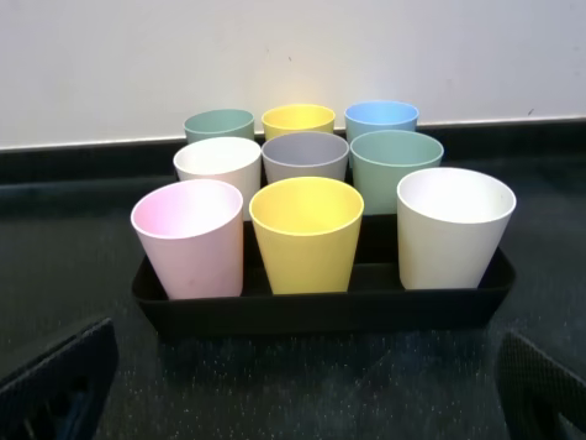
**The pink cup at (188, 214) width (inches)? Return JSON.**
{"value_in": 2.7}

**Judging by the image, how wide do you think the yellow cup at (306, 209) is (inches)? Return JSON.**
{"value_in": 2.6}

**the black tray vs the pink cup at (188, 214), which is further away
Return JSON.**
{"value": "pink cup"}

